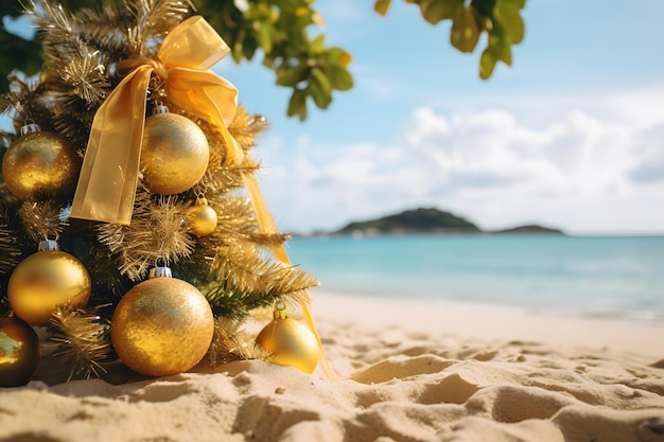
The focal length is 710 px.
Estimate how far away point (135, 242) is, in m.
0.545
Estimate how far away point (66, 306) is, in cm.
52.2
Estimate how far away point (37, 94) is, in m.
0.590
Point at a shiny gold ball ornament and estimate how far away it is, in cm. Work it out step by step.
Pixel: (162, 325)
Edge pixels: (130, 368), (192, 285)
Size in the image = √((192 − 130)² + (368 − 285)²) = 104 px
True size ≈ 7.5 cm
Depth = focal length × true size / size in the image = 710 × 7.5 / 104 = 51.2 cm
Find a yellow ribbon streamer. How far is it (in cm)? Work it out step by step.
Pixel: (127, 130)
Edge pixels: (150, 60), (328, 375)
Size in the image = √((328 − 150)² + (375 − 60)²) = 362 px
True size ≈ 28.4 cm
Depth = focal length × true size / size in the image = 710 × 28.4 / 362 = 55.7 cm
